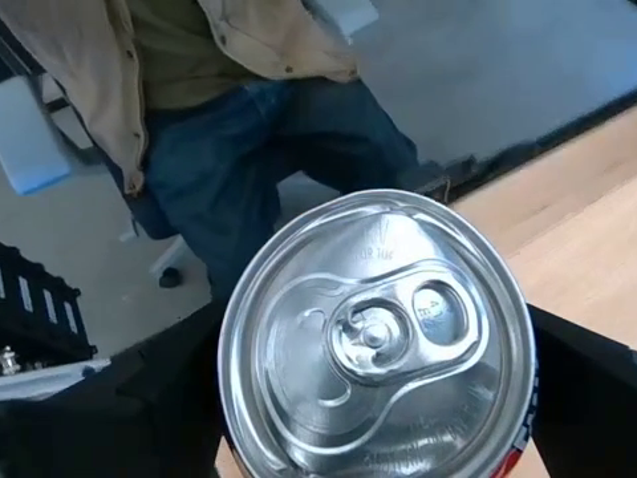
Question: Where along the depth axis is the soda can at [234, 417], counting from the camera? (Unit: cm)
Answer: Around 7.0 cm.

Question: Out of the spot at pixel [532, 240] and the spot at pixel [263, 414], which one is the farther away?
Answer: The spot at pixel [532, 240] sits farther back.

Question: Depth of the spot at pixel [220, 433] from the viewer? (Unit: cm)
Answer: 9.0 cm, roughly.

